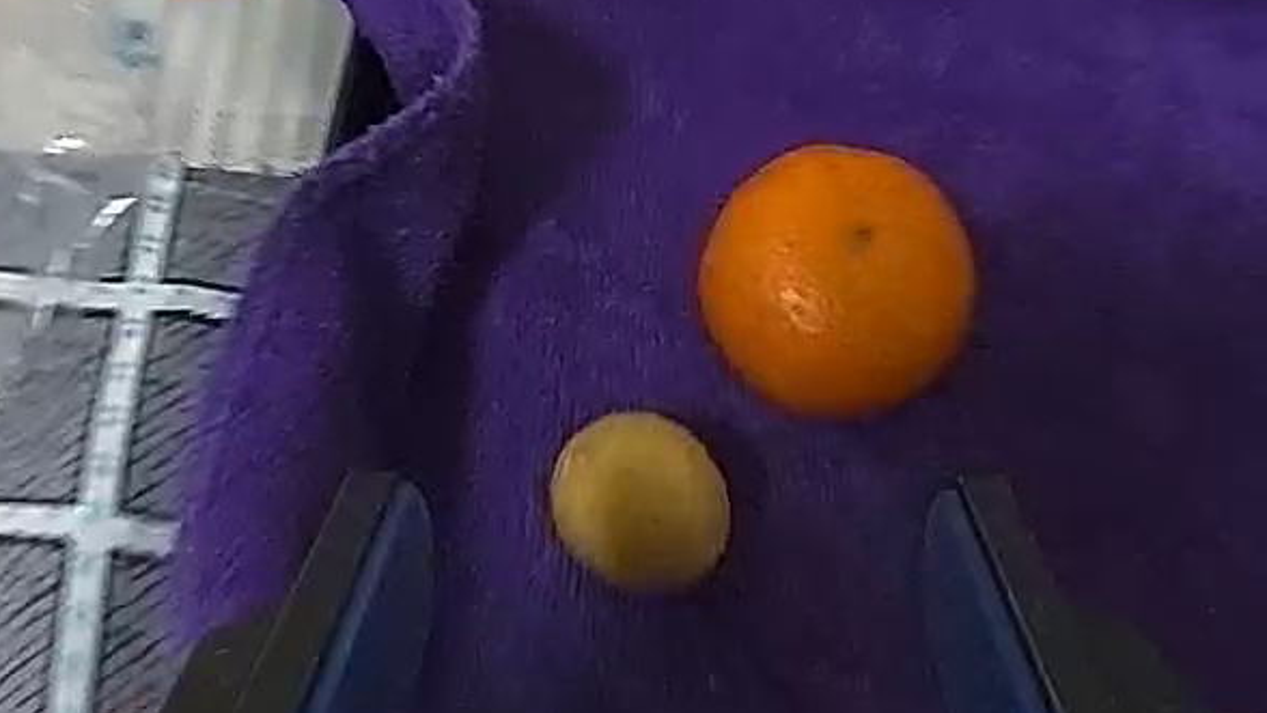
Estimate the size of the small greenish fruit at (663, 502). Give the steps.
True size ≈ 2.5 cm
Edges: (548, 502), (729, 502)
Apparent size = 729 - 548 = 181 px
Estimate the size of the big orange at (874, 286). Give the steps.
True size ≈ 4.1 cm
Edges: (700, 267), (974, 297)
Apparent size = √((974 - 700)² + (297 - 267)²) = 276 px
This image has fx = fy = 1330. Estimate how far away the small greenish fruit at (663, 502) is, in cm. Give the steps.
Depth = focal length × true size / apparent size = 1330 × 2.5 / 181 = 18.4 cm
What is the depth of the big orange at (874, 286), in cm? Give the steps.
Depth = focal length × true size / apparent size = 1330 × 4.1 / 276 = 19.8 cm
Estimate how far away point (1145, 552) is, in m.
0.20
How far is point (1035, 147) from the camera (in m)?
0.24
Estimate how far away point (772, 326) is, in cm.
19.0
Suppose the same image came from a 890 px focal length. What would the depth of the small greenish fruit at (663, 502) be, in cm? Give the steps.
Depth = focal length × true size / apparent size = 890 × 2.5 / 181 = 12.3 cm
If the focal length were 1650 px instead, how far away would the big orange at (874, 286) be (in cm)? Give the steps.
Depth = focal length × true size / apparent size = 1650 × 4.1 / 276 = 24.5 cm
